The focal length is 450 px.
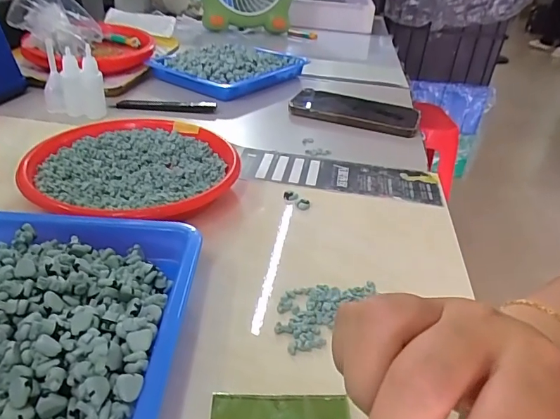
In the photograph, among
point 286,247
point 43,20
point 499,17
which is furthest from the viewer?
point 499,17

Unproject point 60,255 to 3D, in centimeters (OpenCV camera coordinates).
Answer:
(-13.6, 2.8, 27.7)

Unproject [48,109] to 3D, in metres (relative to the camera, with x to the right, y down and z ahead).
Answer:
(-0.273, -0.118, 0.528)

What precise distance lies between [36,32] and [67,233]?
0.442 m

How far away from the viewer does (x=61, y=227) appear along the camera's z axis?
0.999 feet

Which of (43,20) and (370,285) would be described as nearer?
(370,285)

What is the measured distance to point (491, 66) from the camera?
2384 millimetres

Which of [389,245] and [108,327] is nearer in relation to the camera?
[108,327]

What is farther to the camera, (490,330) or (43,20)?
(43,20)

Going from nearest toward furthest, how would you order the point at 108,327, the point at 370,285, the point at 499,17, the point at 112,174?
1. the point at 108,327
2. the point at 370,285
3. the point at 112,174
4. the point at 499,17

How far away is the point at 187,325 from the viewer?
10.35 inches

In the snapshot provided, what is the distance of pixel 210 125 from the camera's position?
1.836ft

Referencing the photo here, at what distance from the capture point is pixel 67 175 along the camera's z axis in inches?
14.88

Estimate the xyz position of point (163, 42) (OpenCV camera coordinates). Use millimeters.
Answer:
(-197, -283, 759)

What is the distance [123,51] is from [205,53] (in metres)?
0.154

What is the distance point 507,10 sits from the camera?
203.2 centimetres

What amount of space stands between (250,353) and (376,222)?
173mm

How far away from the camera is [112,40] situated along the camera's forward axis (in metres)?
0.714

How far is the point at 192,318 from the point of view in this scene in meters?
0.267

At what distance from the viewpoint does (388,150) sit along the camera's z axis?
551 millimetres

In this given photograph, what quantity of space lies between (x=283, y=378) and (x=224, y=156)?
0.791 feet

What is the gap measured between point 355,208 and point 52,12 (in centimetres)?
51.6

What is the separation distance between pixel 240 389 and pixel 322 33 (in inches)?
44.18
